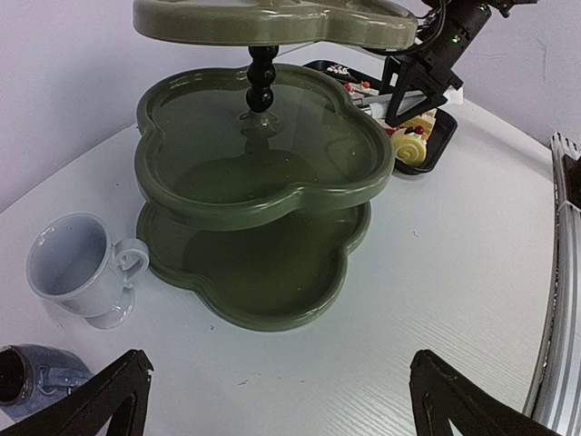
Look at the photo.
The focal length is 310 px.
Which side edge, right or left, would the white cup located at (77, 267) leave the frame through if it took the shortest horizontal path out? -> left
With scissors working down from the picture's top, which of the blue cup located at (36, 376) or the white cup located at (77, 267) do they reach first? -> the white cup
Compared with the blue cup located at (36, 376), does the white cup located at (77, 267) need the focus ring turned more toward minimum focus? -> no
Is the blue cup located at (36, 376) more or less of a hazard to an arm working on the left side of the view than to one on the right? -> more
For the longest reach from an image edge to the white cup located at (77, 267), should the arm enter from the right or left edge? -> right
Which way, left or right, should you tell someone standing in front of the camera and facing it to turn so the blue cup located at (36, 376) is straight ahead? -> right
